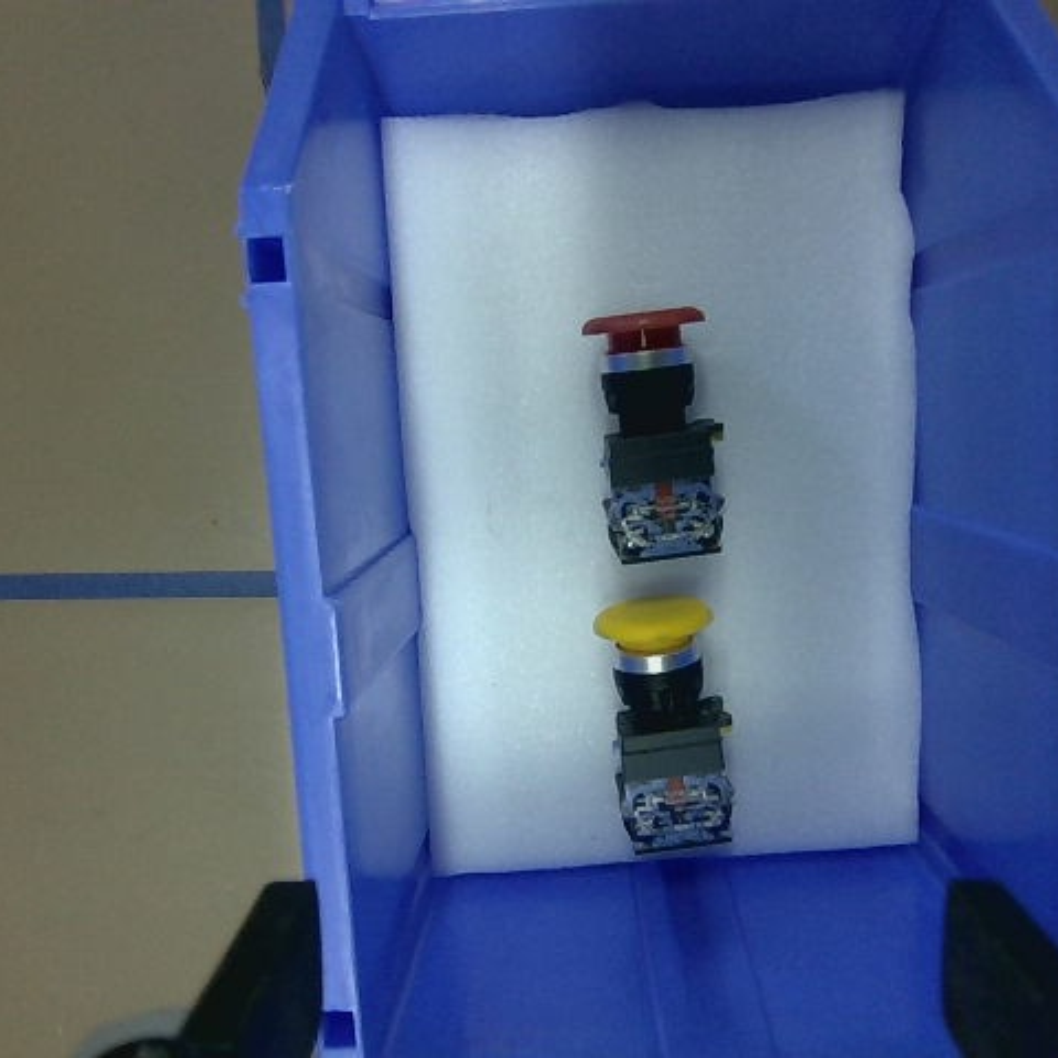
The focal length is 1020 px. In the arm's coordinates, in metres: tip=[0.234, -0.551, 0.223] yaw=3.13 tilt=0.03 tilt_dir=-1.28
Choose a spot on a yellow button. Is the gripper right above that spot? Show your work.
Yellow button: pixel (646, 627)
Going straight down, the gripper lands at: (608, 661)
Gap right in the image: about 0.012 m
Gap up in the image: about 0.014 m
Image right, in the arm's axes = (cos(yaw), sin(yaw)) = (cos(3.13), sin(3.13)) = (-1.000, 0.012)
Image up, in the arm's axes = (-sin(yaw), cos(yaw)) = (-0.012, -1.000)
Move = gap right * image right + gap up * image up = 0.012 * (-1.000, 0.012) + 0.014 * (-0.012, -1.000) = (-0.012, -0.014) m
Target = tip + move = (0.234, -0.551) + (-0.012, -0.014) = (0.222, -0.565) m
Length of the move = sqrt((-0.012)^2 + (-0.014)^2) = 0.018 m
Lined up (within 0.02 m)? 0.018 < 0.02, so yes
